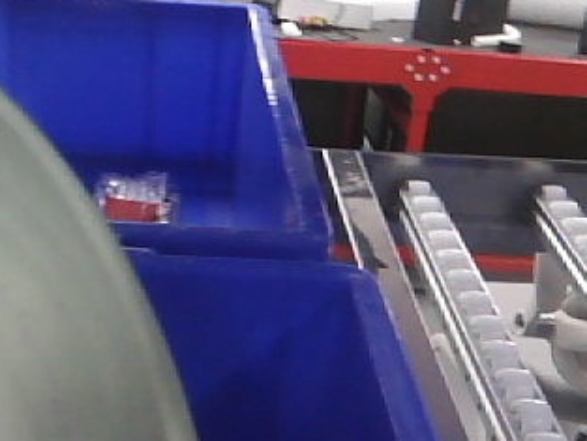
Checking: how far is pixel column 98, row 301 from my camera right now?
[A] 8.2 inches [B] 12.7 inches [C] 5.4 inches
C
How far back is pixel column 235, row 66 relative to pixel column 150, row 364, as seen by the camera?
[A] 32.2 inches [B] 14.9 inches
A
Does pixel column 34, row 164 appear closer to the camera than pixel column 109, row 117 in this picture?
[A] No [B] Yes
B
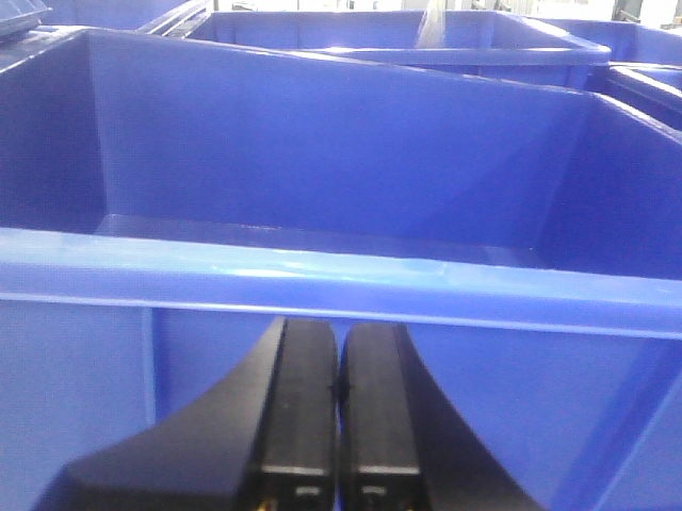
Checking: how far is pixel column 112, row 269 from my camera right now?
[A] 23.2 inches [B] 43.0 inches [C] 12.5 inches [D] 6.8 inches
D
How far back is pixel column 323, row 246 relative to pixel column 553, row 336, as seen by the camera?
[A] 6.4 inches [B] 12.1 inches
B
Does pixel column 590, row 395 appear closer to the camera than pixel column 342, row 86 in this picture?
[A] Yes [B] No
A
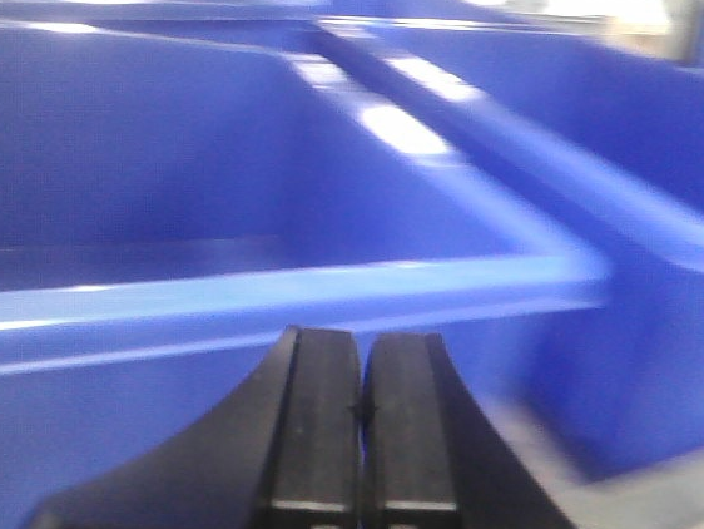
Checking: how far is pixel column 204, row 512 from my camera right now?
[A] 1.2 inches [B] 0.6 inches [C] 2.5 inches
C
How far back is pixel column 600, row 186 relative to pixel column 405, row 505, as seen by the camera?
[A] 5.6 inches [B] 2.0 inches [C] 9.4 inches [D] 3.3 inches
C
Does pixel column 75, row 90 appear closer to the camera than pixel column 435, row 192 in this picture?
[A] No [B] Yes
A
